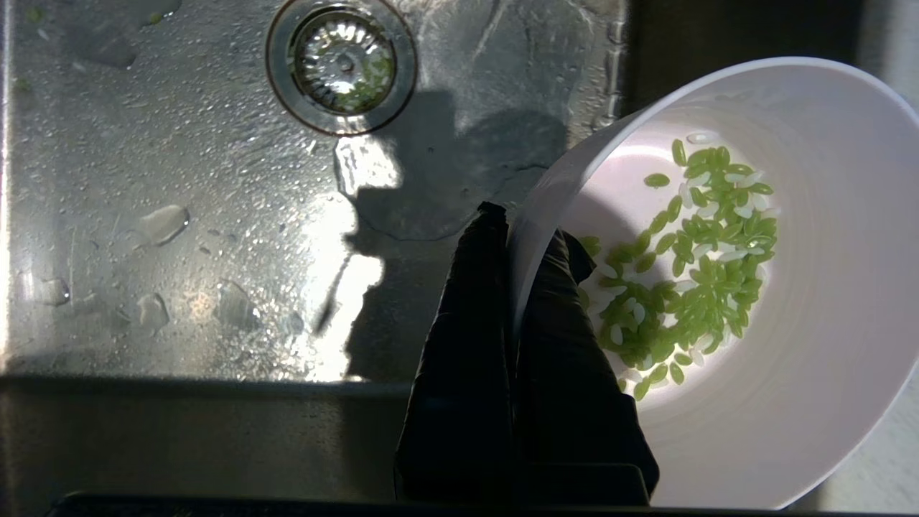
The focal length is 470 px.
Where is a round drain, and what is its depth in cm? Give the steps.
Location: (341, 64)
Endpoints: (268, 67), (415, 67)
Size in the image = 415 - 268 = 147 px
Actual size ~ 11.7 cm
Depth = focal length * actual size / size in the image = 470 * 11.7 / 147 = 37.4 cm
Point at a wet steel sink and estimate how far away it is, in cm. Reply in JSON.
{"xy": [179, 215], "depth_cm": 37.4}
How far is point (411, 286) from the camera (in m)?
0.405
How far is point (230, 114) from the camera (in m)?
0.373
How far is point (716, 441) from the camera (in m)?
0.155
